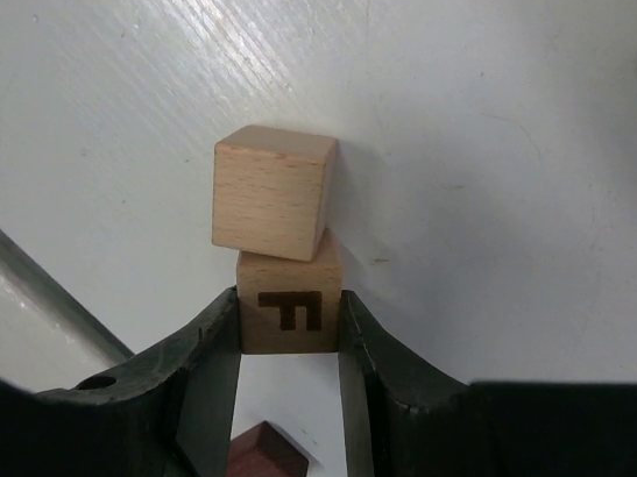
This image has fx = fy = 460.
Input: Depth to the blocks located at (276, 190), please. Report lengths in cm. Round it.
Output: Maybe 12 centimetres.
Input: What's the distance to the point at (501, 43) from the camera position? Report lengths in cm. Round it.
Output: Approximately 13 centimetres.
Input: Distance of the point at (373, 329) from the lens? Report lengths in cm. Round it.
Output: 11 centimetres, roughly.
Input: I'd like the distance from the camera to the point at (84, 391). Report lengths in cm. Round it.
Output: I'd estimate 7 centimetres.
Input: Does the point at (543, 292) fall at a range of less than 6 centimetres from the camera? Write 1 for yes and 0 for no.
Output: 0
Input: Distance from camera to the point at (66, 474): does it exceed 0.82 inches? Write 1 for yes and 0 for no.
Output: 1
